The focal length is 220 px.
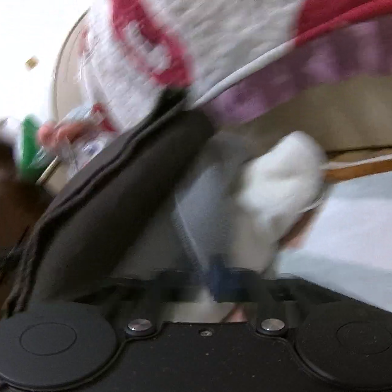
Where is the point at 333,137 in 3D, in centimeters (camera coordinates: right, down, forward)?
(16.4, -7.4, 23.0)

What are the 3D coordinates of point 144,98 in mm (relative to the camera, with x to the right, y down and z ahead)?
(-115, -218, 464)

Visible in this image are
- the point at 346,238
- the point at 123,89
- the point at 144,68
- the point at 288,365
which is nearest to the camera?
the point at 288,365

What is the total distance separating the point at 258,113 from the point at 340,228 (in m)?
0.153

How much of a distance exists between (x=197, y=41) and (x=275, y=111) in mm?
126

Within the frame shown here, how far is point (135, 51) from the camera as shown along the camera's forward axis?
13.63 inches

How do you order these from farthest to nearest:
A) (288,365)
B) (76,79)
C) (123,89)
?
1. (76,79)
2. (123,89)
3. (288,365)

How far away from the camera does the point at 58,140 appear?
1.764 feet

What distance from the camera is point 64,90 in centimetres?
89.1

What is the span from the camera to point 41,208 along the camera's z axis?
2.007ft

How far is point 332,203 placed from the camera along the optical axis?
0.699 ft

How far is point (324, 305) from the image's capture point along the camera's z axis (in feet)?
0.188

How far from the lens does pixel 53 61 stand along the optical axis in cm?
86.6

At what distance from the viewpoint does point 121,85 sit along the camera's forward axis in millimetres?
474

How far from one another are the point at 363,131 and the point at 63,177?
0.798 m

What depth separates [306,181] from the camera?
0.652 feet

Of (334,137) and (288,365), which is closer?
(288,365)

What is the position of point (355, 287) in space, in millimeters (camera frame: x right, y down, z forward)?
(124, 69, 132)

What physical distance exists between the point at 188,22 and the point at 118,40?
22.3 cm

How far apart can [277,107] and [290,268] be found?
0.178 metres

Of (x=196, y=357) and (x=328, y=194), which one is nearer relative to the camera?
(x=196, y=357)

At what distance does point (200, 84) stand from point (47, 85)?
3.505 feet

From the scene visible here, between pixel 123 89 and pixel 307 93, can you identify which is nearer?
pixel 307 93
